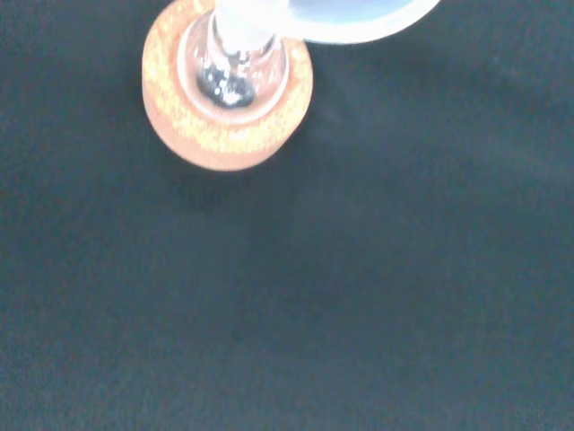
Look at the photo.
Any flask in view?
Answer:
yes
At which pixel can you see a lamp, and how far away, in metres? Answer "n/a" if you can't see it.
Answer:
n/a
